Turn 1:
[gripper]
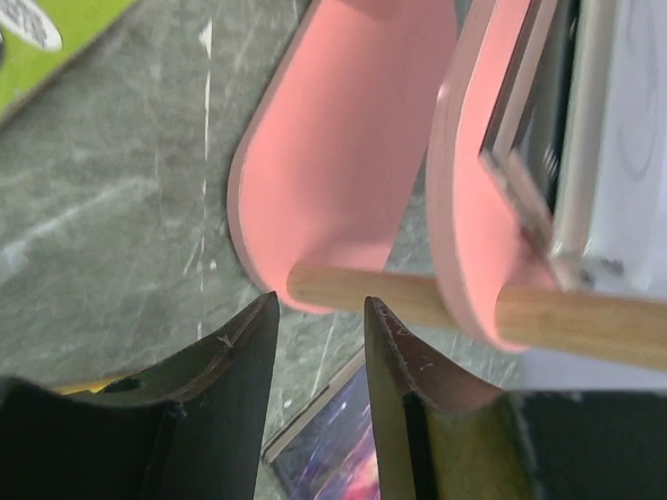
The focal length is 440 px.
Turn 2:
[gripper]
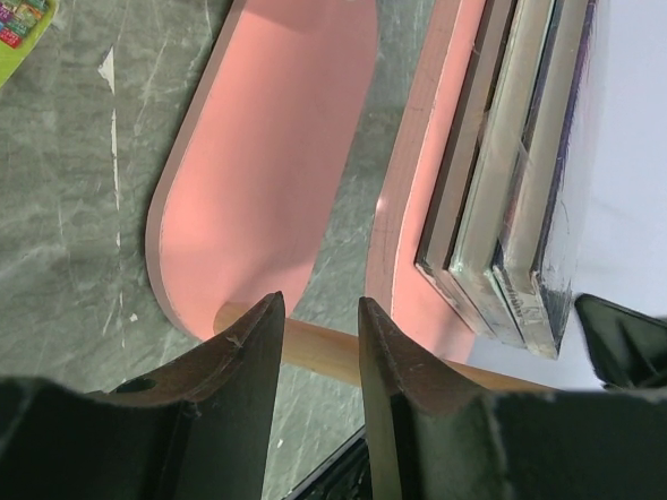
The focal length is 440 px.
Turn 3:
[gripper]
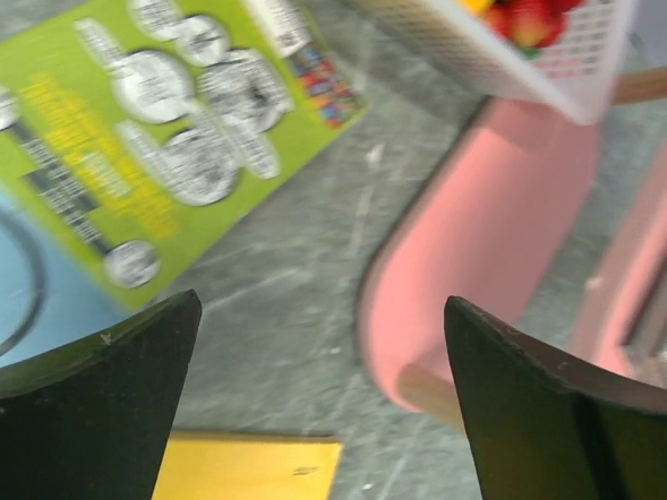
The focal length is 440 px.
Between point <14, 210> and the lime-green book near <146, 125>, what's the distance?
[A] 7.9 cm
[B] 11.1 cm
A
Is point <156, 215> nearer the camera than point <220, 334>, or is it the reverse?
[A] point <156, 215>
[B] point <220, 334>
A
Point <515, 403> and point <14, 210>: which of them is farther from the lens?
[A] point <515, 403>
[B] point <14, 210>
B
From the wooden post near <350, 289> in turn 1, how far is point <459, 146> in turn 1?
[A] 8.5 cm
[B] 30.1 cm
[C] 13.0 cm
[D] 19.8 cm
C
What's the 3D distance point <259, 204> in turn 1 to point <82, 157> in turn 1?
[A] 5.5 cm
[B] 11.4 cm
B
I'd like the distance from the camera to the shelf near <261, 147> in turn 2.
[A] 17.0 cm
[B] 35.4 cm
B
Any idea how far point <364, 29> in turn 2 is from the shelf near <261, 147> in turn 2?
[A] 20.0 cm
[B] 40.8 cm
A
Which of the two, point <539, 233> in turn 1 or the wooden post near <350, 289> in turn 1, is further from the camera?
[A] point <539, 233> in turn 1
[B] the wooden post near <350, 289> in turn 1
B
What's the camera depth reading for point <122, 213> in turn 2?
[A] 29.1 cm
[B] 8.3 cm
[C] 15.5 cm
A
